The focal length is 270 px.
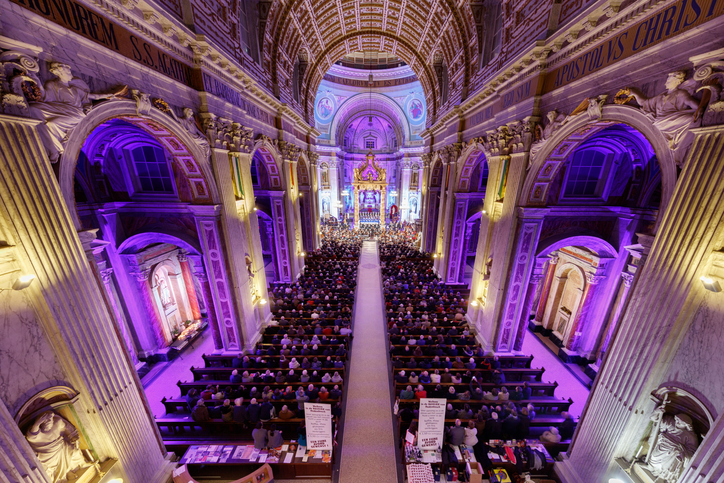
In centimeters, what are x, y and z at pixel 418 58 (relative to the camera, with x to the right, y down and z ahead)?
(363, -1166, 1700)

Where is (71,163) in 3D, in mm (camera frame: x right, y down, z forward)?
(-4517, -1213, 4133)

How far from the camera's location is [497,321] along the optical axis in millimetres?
9445

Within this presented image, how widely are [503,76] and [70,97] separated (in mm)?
10358

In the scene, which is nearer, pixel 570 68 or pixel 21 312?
pixel 21 312

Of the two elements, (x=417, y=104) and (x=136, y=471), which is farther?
(x=417, y=104)

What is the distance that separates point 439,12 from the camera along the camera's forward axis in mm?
12609

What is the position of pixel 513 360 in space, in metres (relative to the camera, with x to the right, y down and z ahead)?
(5.31, 4.17, 9.33)

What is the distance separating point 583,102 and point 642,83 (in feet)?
3.80

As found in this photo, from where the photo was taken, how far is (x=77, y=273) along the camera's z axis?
4105 millimetres

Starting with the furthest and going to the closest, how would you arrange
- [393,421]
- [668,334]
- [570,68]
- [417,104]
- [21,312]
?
[417,104], [393,421], [570,68], [668,334], [21,312]

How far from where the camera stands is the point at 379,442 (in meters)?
7.01

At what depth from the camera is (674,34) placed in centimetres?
407

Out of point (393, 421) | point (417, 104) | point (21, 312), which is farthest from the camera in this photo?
point (417, 104)

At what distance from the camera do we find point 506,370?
8.58 metres

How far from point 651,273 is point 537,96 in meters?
5.35

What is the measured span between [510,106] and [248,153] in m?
8.94

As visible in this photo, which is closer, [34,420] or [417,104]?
[34,420]

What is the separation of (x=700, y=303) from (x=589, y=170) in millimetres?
6851

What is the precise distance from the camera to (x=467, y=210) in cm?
1434

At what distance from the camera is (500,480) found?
589 centimetres

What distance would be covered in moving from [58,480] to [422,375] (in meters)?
7.54

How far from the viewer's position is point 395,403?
299 inches
